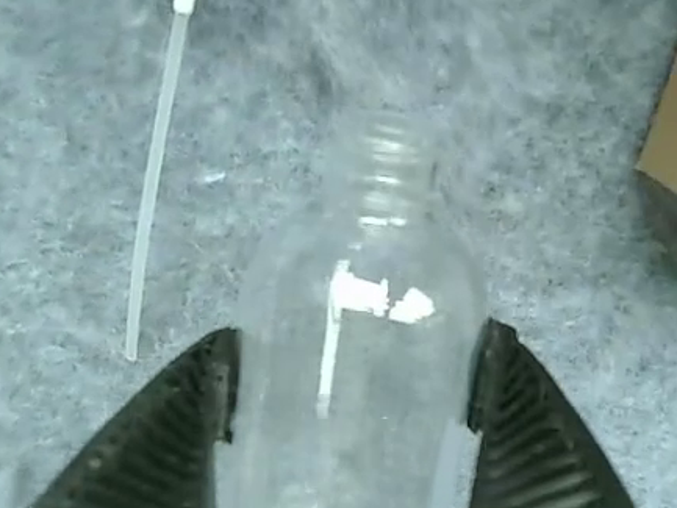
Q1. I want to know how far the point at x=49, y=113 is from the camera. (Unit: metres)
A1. 0.168

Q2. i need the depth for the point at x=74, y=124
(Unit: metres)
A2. 0.169

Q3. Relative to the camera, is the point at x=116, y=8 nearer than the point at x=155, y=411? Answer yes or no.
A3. No

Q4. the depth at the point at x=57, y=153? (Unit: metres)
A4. 0.171

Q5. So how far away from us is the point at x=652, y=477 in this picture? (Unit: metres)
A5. 0.194

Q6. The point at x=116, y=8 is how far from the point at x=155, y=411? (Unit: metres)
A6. 0.099

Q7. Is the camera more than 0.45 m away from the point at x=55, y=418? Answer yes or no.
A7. No

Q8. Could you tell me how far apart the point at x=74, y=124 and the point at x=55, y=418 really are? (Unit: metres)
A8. 0.080

